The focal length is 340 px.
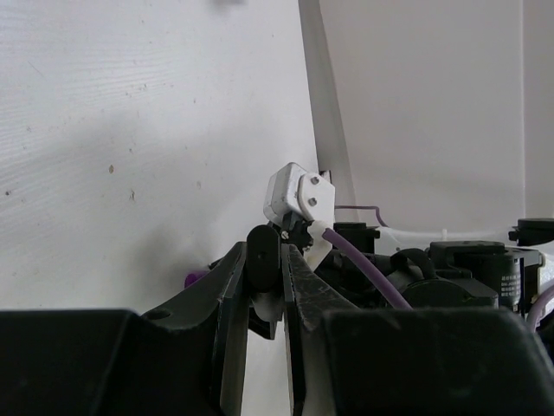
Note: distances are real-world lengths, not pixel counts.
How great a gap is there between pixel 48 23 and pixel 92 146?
0.243 feet

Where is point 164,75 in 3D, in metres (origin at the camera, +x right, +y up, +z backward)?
(-0.101, 0.120, -0.296)

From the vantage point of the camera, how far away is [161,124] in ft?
0.956

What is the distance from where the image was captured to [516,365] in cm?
3.2

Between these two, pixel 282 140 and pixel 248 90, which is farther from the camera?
pixel 282 140

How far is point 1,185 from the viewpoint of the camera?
17.5cm

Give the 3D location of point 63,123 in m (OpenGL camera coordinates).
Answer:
(-0.134, 0.055, -0.208)

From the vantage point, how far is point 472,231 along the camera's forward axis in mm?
902

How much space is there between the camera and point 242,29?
437 mm

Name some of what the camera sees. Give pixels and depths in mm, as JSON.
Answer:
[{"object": "black-barrelled marker", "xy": [262, 250], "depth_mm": 117}]

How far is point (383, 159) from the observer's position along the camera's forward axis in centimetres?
85.2

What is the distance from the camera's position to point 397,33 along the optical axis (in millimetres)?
726

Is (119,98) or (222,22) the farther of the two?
(222,22)

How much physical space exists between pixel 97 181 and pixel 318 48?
2.188 feet

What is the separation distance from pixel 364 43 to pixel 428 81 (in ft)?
0.552

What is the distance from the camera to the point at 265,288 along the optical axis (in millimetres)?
113

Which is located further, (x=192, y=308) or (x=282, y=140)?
(x=282, y=140)

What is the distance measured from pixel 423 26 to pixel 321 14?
219 millimetres
